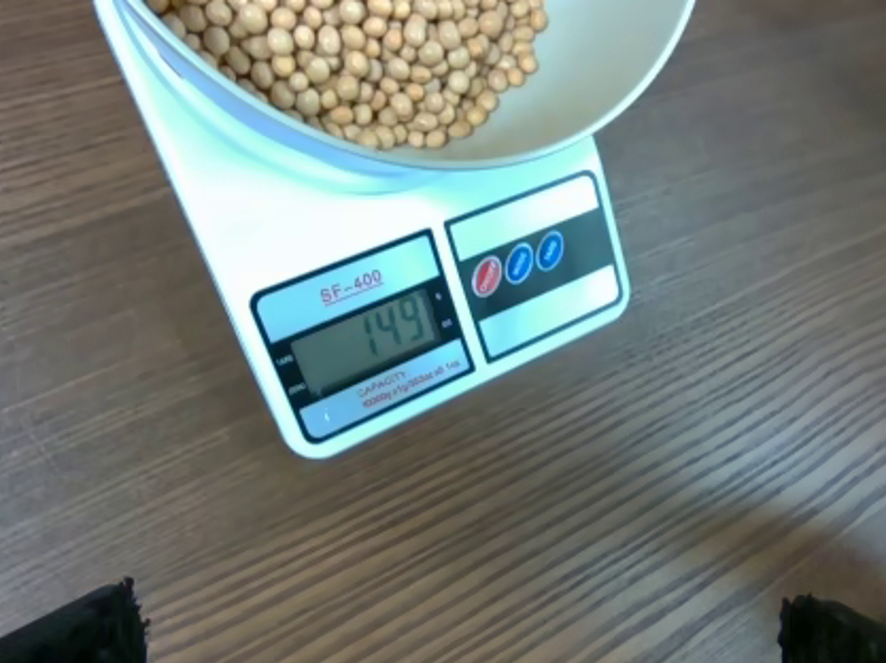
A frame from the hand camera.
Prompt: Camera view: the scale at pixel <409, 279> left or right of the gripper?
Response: left

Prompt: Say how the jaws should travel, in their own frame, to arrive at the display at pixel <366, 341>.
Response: left 3.9 centimetres / down 2.0 centimetres / forward 15.2 centimetres

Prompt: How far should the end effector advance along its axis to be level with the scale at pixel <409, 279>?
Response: 16.4 centimetres

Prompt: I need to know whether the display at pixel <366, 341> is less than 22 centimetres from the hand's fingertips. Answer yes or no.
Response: yes

